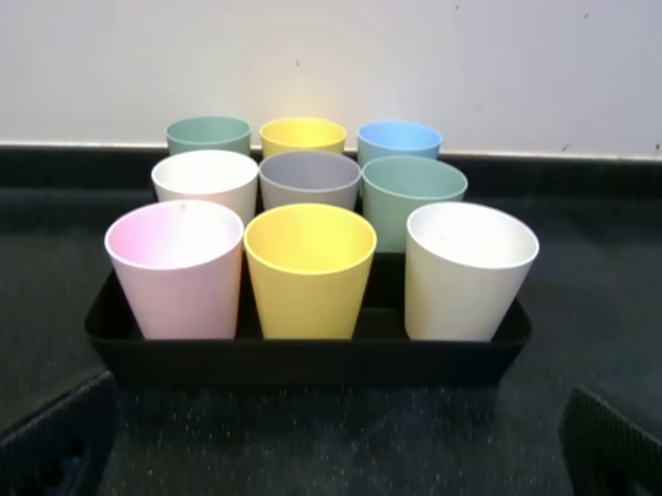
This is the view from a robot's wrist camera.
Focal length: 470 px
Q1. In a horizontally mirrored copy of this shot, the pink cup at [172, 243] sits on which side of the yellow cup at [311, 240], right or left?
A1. right

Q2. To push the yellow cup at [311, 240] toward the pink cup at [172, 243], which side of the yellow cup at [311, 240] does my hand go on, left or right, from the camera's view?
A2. right

